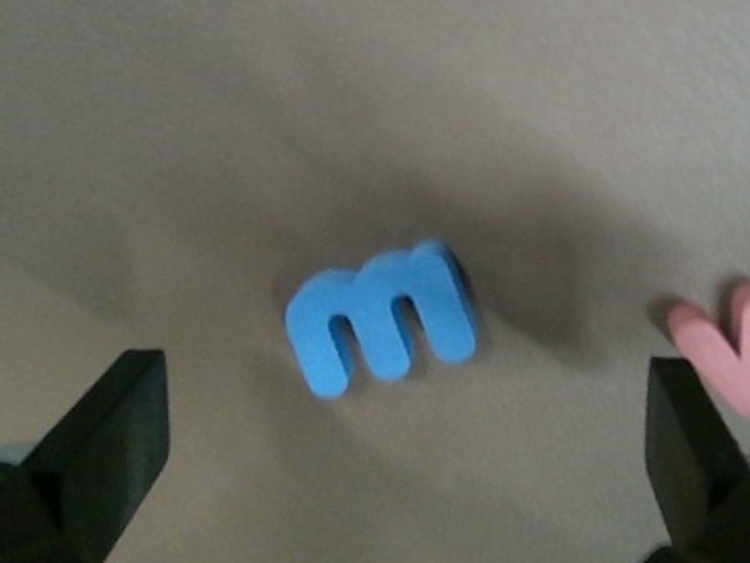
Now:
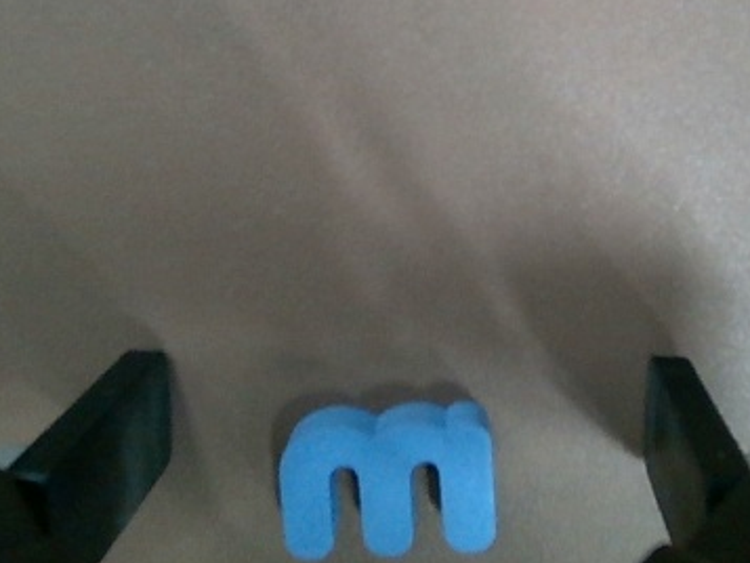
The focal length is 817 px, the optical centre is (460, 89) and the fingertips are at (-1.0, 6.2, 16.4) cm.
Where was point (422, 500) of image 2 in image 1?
[407, 325]
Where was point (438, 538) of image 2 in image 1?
[429, 353]
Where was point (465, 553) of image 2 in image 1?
[455, 364]
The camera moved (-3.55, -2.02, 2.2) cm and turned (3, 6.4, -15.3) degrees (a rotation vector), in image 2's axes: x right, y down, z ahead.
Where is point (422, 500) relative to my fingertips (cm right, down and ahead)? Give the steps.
Same point in image 1: (407, 325)
Lens distortion: small
Corrected for the turn = (407, 325) rotated by (-3, -6.4, 15.3) degrees = (245, 341)
Disparity in x = 245 - 422 = -177 px
Pixels from centre = 245 - 460 = -215 px
Depth = (focal length * move right - pixels from centre * move ahead) / disparity = (817 * (-3.55) - (-215) * 2.2) / (-177) = (-2900.35 - (-473)) / (-177) = -2427.35 / (-177) = 13.7 cm
Right of the camera = (x - centre x) * depth / focal length = (422 - 460) * 13.7 / 817 = -0.6 cm
Down from the camera = (y - centre y) * depth / focal length = (500 - 89) * 13.7 / 817 = 6.9 cm
From the fingertips = (right, down, depth) - fingertips = (-0.6, 6.9, 13.7) - (-1.0, 6.2, 16.4) = (0.4, 0.7, -2.7) cm
Between the fingers? maybe
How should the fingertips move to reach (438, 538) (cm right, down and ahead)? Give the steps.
Same point in image 1: (429, 353)
Lens distortion: small
Corrected for the turn = (429, 353) rotated by (-3, -6.4, 15.3) degrees = (259, 375)
Disparity in x = 259 - 438 = -179 px
Pixels from centre = 259 - 460 = -201 px
Depth = (focal length * move right - pixels from centre * move ahead) / disparity = (817 * (-3.55) - (-201) * 2.2) / (-179) = (-2900.35 - (-442.2)) / (-179) = -2458.15 / (-179) = 13.7 cm
Right of the camera = (x - centre x) * depth / focal length = (438 - 460) * 13.7 / 817 = -0.4 cm
Down from the camera = (y - centre y) * depth / focal length = (538 - 89) * 13.7 / 817 = 7.5 cm
From the fingertips = (right, down, depth) - fingertips = (-0.4, 7.5, 13.7) - (-1.0, 6.2, 16.4) = (0.6, 1.3, -2.7) cm
Between the fingers? maybe
